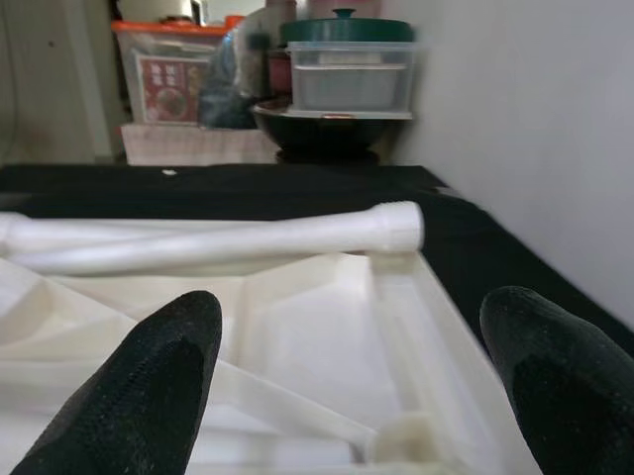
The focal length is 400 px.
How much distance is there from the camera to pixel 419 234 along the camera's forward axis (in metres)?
0.35

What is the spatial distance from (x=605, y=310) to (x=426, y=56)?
2.170ft

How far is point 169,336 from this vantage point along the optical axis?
7.4 cm

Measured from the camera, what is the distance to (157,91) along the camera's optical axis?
1073 mm

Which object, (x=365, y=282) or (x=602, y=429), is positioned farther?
(x=365, y=282)

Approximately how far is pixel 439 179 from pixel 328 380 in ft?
1.98

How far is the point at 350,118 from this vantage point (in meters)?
0.84

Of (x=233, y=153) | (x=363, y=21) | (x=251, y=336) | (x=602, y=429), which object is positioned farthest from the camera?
(x=233, y=153)

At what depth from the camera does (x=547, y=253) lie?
0.50 meters

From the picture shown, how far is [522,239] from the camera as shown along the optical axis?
1.765 ft

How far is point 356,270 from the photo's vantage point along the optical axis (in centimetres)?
33.7

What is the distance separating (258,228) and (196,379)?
294mm

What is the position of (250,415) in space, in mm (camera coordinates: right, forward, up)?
(-34, 215, -98)

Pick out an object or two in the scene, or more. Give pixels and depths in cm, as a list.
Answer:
- leg (247, 238): 36.2 cm

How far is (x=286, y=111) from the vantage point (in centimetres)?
88.3

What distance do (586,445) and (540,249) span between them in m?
0.51

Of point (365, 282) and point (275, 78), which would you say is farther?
point (275, 78)

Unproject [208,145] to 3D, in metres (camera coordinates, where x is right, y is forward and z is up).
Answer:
(-0.293, 1.112, 0.246)
